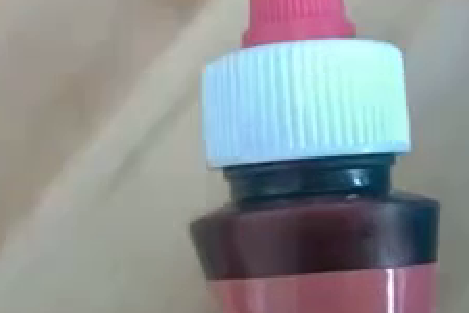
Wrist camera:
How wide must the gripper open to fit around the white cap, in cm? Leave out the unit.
1.4
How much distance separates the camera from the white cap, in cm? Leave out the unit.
7.9
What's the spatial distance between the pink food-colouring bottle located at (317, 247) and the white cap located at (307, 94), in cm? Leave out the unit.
1.8
